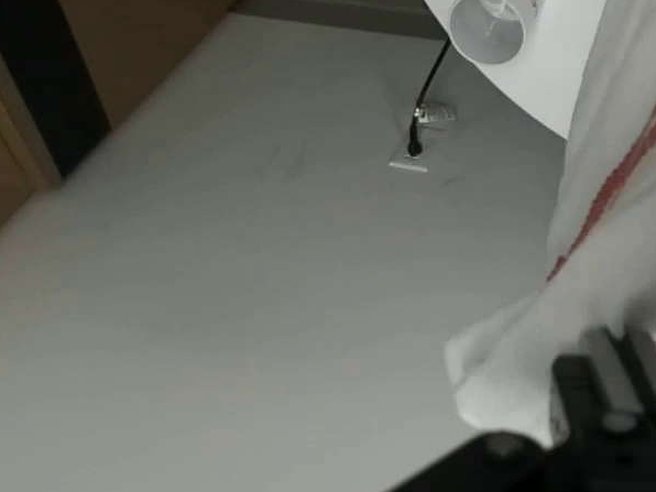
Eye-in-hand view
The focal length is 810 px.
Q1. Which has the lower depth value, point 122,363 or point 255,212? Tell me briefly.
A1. Comparing point 122,363 with point 255,212, the nearer to the camera is point 122,363.

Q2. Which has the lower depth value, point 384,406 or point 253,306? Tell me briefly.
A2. Comparing point 384,406 with point 253,306, the nearer to the camera is point 384,406.

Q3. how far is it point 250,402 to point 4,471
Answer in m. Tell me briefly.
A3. distance from point 250,402 to point 4,471 is roughly 0.315 meters

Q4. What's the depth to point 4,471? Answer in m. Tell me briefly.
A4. Looking through the camera, point 4,471 is about 1.101 meters away.

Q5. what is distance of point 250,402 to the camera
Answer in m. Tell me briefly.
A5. Relative to the camera, point 250,402 sits at a depth of 1.112 meters.

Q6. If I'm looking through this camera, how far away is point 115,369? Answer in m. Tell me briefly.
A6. In this image, the depth of point 115,369 is roughly 1.200 meters.

